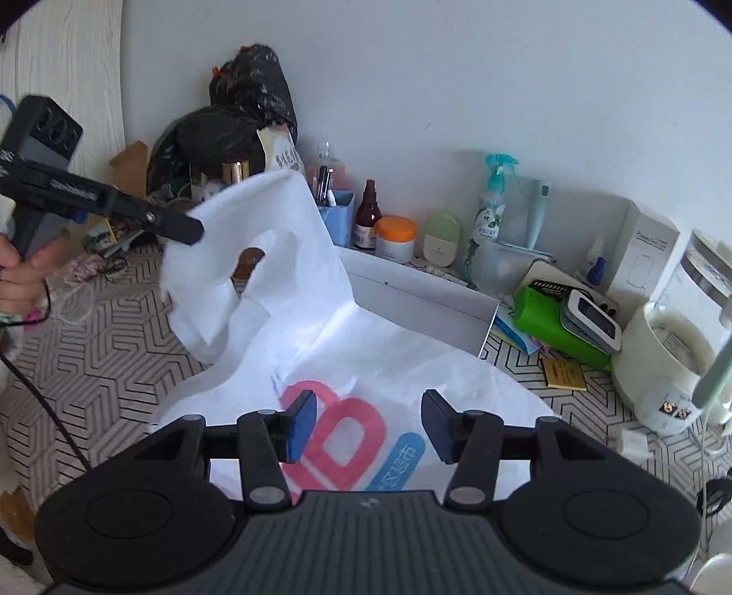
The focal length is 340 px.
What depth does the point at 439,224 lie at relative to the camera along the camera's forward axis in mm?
535

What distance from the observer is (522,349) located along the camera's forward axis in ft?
1.40

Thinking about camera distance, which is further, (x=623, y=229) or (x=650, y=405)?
(x=623, y=229)

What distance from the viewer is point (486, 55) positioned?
357mm

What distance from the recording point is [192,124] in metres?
0.45

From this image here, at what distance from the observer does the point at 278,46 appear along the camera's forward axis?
0.47 metres

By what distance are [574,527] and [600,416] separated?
0.41 m

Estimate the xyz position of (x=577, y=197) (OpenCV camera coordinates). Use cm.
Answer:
(30.6, -17.3, 40.9)

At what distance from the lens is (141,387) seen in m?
0.34

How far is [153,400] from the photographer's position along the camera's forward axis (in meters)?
0.33

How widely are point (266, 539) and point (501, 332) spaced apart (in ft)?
1.48

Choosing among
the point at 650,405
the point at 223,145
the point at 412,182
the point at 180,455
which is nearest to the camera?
the point at 180,455

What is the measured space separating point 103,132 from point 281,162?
868 mm

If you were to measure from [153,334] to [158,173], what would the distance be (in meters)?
0.34

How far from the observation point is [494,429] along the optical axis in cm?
8.7

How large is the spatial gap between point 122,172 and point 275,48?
1.398 feet

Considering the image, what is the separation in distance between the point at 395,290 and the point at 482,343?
15.3 centimetres

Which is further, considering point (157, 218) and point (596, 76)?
point (596, 76)

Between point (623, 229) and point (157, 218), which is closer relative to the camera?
point (157, 218)

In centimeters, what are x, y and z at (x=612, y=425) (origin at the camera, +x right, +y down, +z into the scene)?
(30.5, 13.6, 33.0)

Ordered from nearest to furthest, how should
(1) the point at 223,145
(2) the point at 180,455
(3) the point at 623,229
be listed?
1. (2) the point at 180,455
2. (3) the point at 623,229
3. (1) the point at 223,145

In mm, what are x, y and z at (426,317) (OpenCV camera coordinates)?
(81, 1, 467)

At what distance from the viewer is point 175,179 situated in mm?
573
